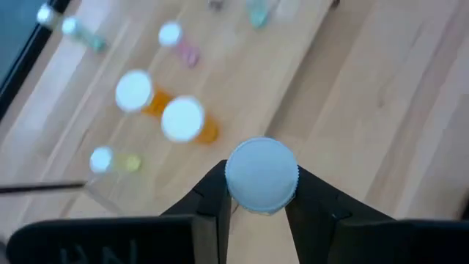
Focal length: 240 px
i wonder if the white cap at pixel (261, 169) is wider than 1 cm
yes
